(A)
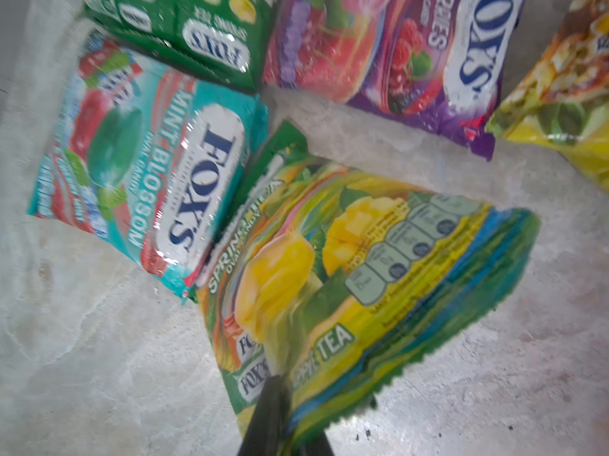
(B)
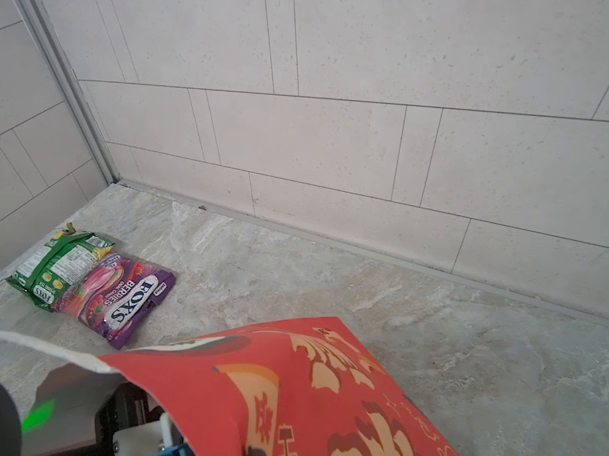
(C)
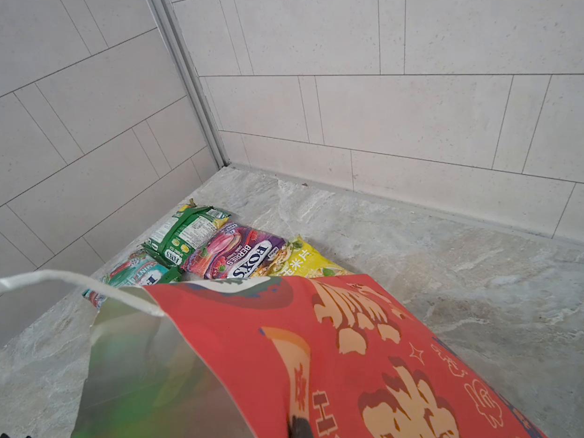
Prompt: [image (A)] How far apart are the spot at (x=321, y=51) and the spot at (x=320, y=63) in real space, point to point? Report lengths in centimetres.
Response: 0.6 cm

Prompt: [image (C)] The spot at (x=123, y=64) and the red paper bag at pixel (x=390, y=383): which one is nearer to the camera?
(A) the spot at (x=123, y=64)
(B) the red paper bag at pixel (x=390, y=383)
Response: B

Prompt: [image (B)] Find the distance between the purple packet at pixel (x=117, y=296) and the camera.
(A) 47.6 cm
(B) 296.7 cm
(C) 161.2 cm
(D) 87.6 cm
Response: A

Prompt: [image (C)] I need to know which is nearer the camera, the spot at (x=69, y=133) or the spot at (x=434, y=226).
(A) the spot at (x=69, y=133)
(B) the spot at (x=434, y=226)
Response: B

